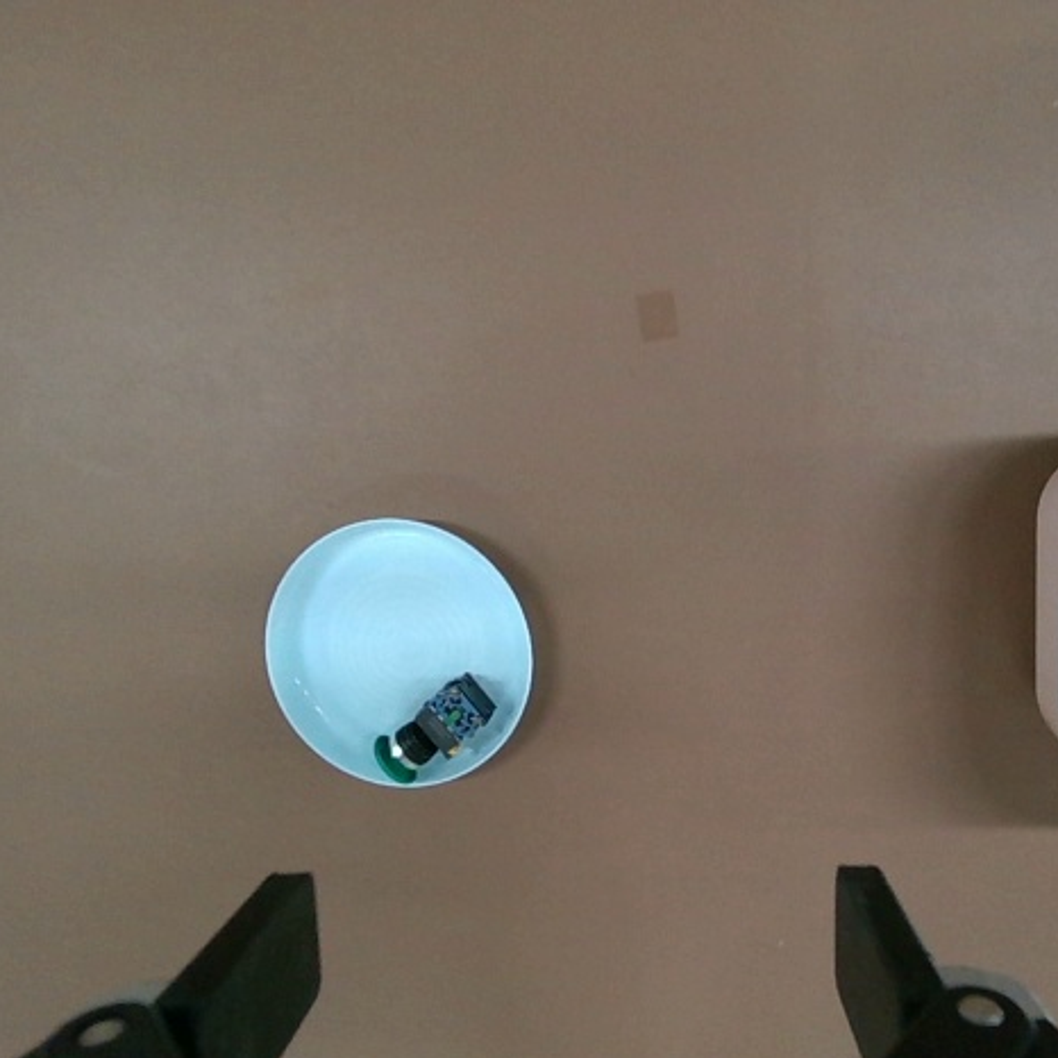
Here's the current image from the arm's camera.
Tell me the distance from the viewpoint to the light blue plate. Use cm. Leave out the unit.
60.1

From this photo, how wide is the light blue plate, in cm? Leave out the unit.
18.5

